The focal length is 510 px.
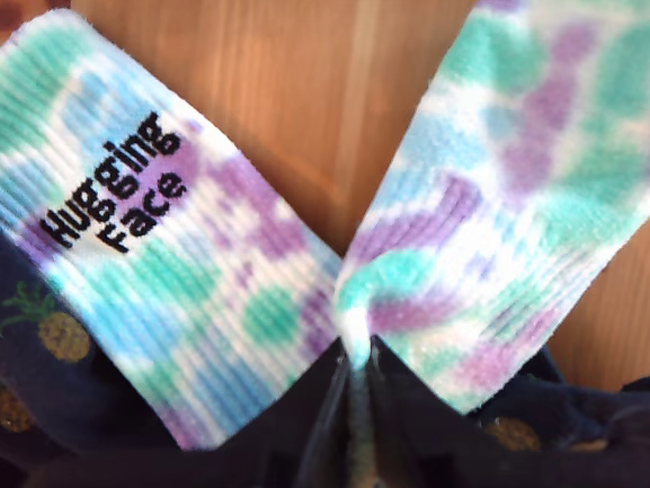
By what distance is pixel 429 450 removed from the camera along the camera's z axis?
3.05 inches

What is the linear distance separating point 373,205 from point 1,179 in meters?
0.12

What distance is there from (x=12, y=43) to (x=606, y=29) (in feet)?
0.60

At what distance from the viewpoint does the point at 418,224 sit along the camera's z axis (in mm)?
143

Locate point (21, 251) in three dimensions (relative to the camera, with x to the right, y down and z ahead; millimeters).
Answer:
(-100, 3, 173)

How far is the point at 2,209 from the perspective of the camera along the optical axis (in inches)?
6.74

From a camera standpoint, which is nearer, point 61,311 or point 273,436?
point 273,436

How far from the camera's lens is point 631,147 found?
0.14 m

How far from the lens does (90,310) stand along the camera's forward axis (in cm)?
16.9

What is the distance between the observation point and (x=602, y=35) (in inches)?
5.76

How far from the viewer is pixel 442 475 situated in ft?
0.20

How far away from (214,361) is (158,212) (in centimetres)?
5.2

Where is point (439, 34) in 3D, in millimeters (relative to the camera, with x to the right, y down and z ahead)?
(36, -66, 161)

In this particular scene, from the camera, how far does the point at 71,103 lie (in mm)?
170

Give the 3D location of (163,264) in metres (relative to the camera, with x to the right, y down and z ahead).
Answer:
(-0.053, 0.007, 0.170)

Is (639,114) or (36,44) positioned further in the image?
(36,44)

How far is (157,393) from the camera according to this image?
0.17m

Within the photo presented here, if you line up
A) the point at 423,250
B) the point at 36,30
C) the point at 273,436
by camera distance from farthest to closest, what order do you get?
the point at 36,30 → the point at 423,250 → the point at 273,436

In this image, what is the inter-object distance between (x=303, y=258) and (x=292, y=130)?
0.04 metres

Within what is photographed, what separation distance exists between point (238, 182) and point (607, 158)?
0.11 m

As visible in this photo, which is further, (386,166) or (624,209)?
(386,166)

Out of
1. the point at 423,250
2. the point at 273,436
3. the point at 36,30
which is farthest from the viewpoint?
the point at 36,30
